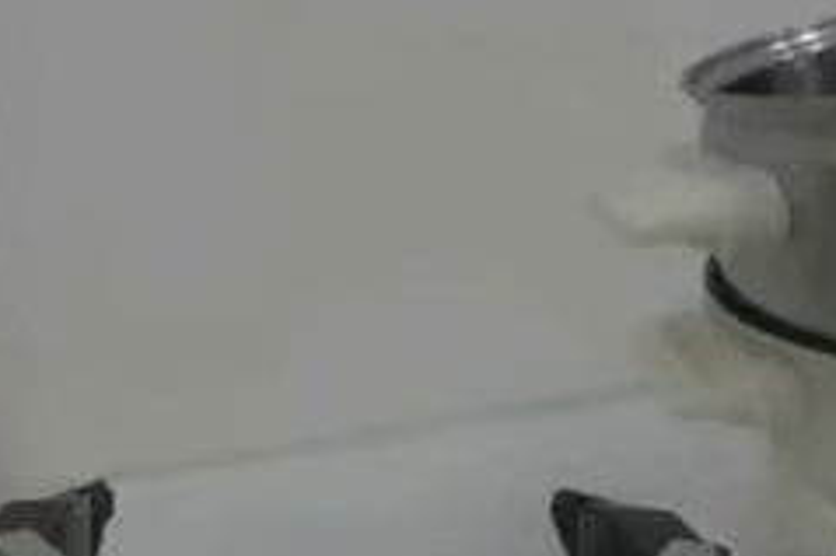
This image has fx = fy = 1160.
[INFO] width (the handle at 715,208): 6.0 cm
[INFO] the handle at 715,208 camera range: 34.4 cm
